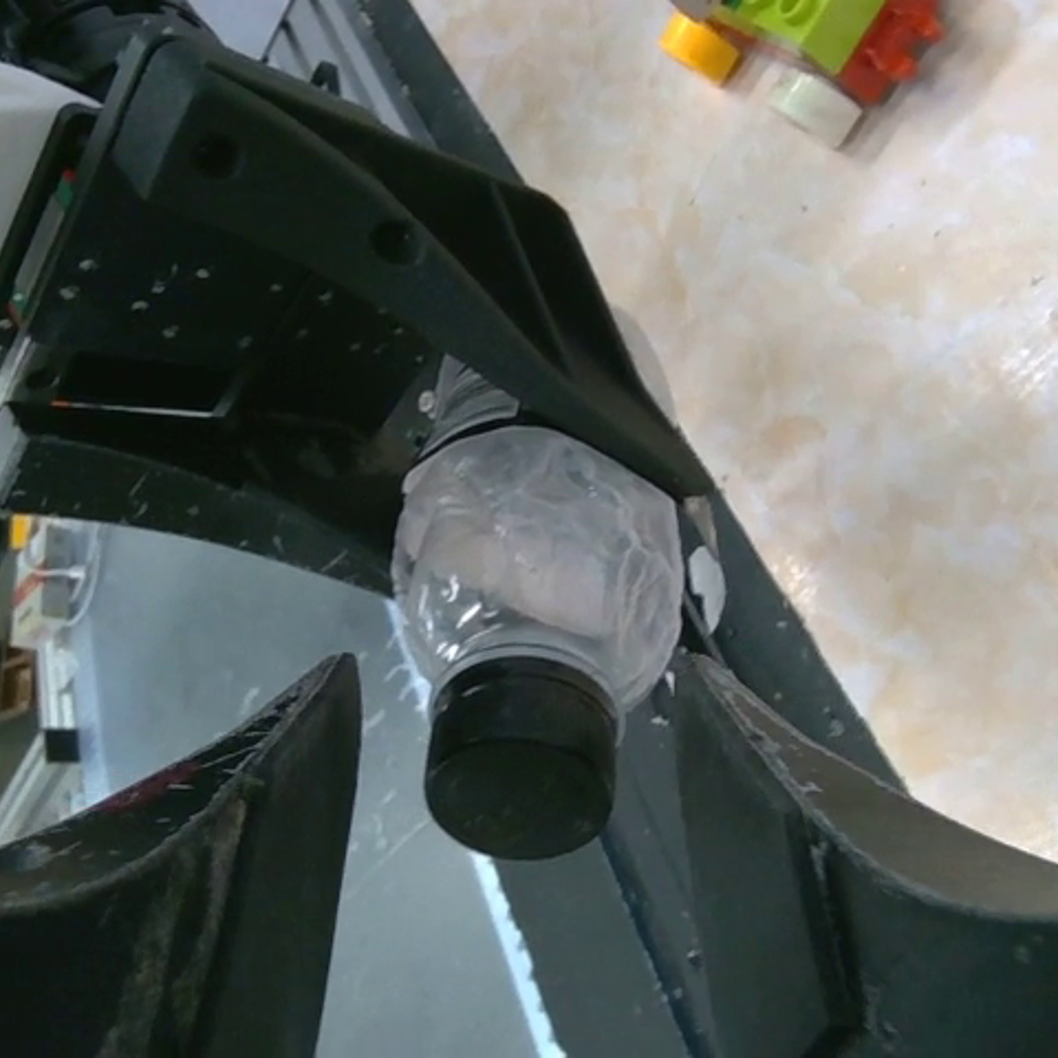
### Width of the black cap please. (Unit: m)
Around 0.027 metres.

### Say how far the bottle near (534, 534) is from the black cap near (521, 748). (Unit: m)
Around 0.041 metres.

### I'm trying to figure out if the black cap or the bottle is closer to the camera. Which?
The black cap.

